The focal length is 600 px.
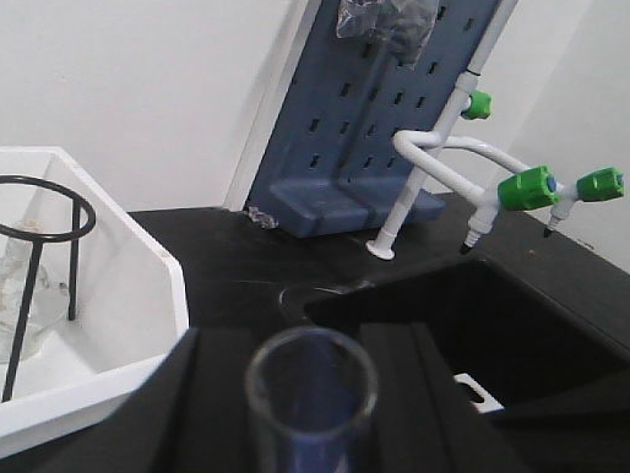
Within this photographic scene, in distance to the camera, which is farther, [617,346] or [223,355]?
[617,346]

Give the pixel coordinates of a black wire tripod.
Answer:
[31, 208]

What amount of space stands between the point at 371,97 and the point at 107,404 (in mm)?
600

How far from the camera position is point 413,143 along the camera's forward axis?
74.8 centimetres

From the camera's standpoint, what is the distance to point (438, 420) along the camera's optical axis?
0.088 metres

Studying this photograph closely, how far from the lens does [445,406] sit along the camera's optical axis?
9.1 centimetres

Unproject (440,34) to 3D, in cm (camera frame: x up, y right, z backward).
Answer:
(30.3, 18.8, -90.1)

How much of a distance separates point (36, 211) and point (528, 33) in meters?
1.001

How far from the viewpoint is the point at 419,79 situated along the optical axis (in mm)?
929

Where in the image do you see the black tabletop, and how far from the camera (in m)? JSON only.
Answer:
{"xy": [246, 283], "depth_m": 0.672}

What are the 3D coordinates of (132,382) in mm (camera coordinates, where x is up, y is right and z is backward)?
(-95, -118, -396)

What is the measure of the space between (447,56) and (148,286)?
2.259 feet

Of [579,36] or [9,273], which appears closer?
[9,273]

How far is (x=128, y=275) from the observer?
1.485 ft

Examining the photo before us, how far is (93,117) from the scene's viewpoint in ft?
1.983

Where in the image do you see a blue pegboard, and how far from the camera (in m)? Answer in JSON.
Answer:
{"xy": [392, 107], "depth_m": 0.921}

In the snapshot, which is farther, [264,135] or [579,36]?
[579,36]

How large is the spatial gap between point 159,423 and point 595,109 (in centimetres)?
137.4

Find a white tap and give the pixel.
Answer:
(466,180)

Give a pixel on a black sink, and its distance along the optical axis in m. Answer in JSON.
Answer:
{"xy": [515, 327], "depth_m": 1.003}

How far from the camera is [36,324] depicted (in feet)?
1.353

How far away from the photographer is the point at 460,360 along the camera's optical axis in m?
1.069

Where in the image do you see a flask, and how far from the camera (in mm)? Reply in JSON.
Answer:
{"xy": [0, 302], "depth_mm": 406}
